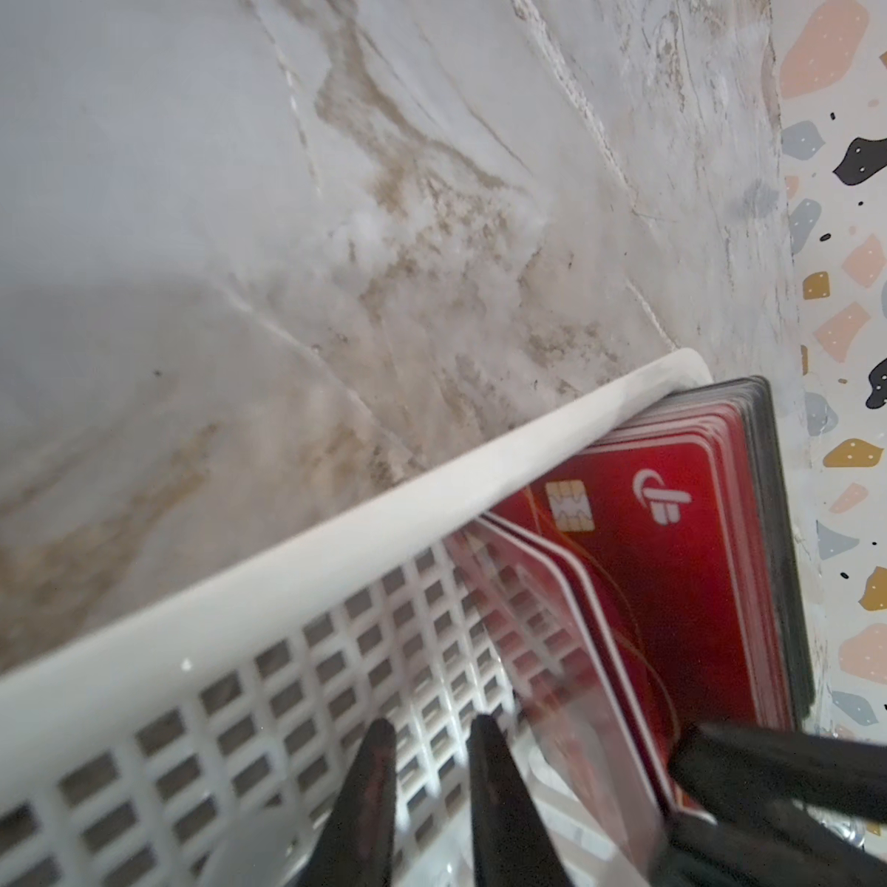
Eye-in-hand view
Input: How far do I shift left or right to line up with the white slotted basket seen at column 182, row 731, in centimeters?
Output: left: 3.8
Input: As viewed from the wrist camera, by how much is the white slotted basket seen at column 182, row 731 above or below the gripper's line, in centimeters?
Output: up: 1.9
